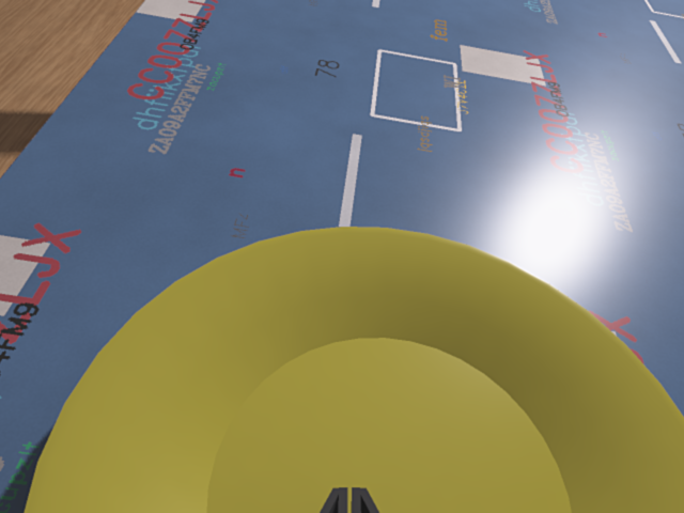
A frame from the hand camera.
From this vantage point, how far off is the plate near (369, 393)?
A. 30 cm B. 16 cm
B.
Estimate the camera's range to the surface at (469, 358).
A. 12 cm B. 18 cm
B.
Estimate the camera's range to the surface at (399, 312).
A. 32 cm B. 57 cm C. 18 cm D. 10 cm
C.
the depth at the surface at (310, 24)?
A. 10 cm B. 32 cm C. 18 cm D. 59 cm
B.
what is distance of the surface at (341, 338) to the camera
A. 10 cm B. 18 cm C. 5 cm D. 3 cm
B.
